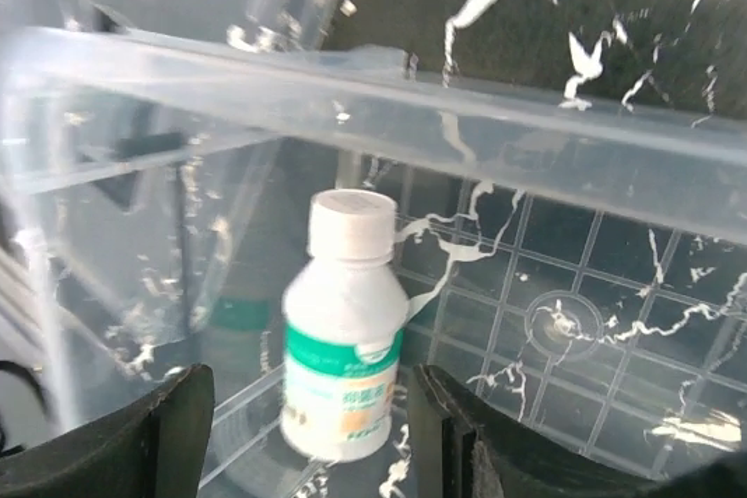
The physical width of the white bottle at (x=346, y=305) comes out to 4.1 cm.
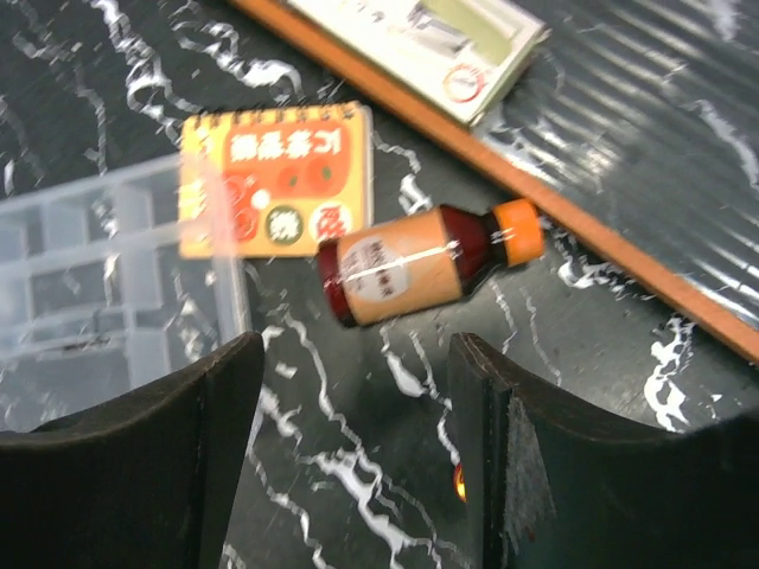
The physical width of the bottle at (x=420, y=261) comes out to 4.2 cm.
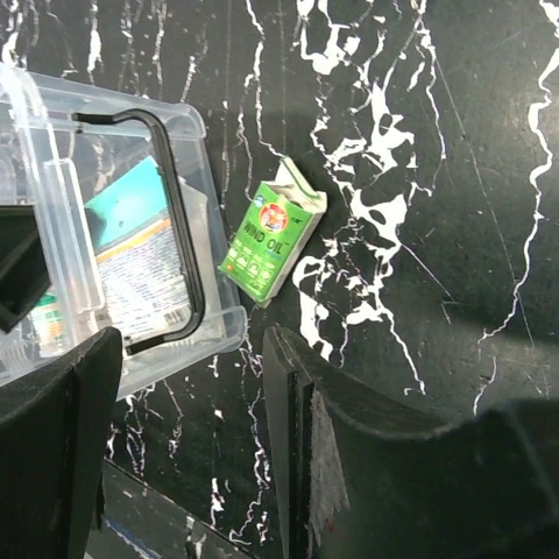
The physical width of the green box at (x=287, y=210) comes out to 3.4 cm.
